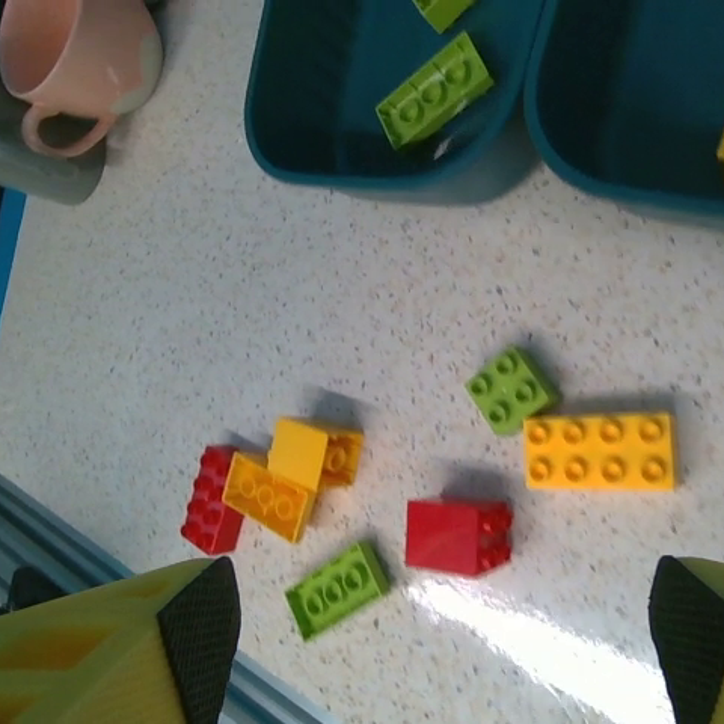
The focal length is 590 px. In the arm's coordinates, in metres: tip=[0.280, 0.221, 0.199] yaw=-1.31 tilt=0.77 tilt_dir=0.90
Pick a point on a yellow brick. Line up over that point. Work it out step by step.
Yellow brick: at (599, 451)
Going straight down, the gripper lands at: (660, 498)
Error right in the picture: about -0.020 m
Error up in the picture: about 0.020 m
Picture right, in the arm's axes = (cos(yaw), sin(yaw)) = (cos(-1.31), sin(-1.31)) = (0.258, -0.966)
Picture up, in the arm's axes = (-sin(yaw), cos(yaw)) = (0.966, 0.258)
Move = error right * picture right + error up * picture up = -0.020 * (0.258, -0.966) + 0.020 * (0.966, 0.258) = (0.014, 0.024) m
Goal = tip + move = (0.280, 0.221) + (0.014, 0.024) = (0.294, 0.245) m
Length of the move = sqrt(0.014^2 + 0.024^2) = 0.028 m
Lined up already (within 0.02 m)? 0.028 >= 0.02, so no
